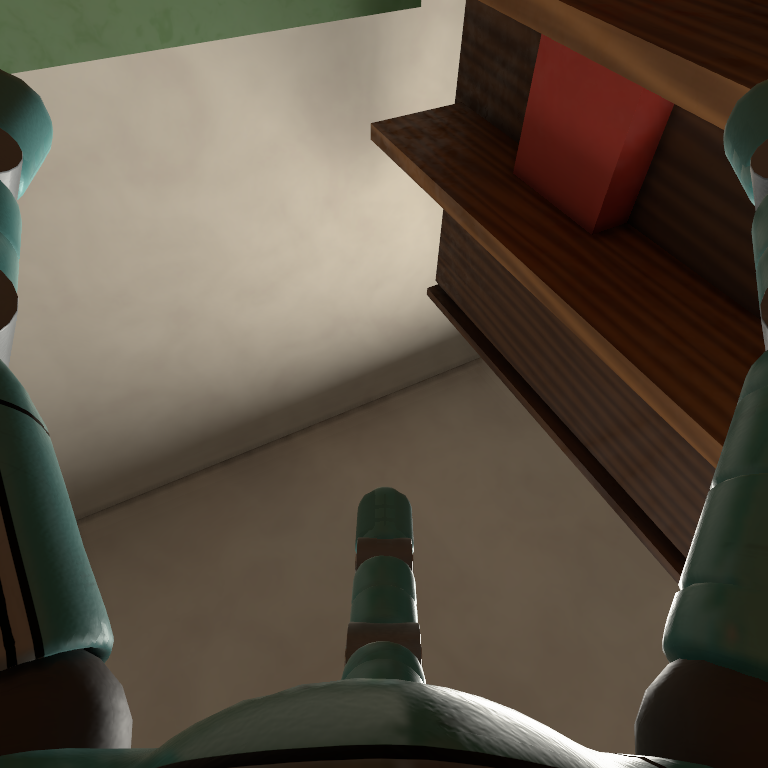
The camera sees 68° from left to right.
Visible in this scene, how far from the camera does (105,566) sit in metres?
2.43

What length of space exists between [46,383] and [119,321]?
348 millimetres

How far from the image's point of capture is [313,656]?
2.21m

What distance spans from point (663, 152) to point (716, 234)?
171mm

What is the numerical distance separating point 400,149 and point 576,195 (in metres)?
0.42

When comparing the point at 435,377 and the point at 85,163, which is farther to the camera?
the point at 435,377

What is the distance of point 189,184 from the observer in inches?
68.80

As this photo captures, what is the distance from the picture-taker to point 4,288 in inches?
2.80

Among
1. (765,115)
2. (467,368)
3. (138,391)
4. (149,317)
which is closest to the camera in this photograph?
(765,115)

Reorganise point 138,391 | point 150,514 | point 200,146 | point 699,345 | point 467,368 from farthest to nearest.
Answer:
point 467,368, point 150,514, point 138,391, point 200,146, point 699,345

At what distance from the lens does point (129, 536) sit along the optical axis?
2524 millimetres

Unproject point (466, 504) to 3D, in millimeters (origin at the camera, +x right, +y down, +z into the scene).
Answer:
(386, 564, 2653)

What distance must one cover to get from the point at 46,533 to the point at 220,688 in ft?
8.01

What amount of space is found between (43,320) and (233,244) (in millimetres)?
655

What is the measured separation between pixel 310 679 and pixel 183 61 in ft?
6.91

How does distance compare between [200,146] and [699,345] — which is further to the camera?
[200,146]

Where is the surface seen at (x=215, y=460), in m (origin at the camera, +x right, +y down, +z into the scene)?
(-0.819, 0.372, 2.753)

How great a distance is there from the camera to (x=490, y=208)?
1.13m

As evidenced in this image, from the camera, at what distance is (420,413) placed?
2994 millimetres

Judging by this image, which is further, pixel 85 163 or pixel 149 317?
pixel 149 317

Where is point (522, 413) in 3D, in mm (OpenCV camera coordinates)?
(734, 156, 3005)

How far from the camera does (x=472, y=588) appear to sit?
239.8 centimetres

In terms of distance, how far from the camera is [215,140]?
66.64 inches
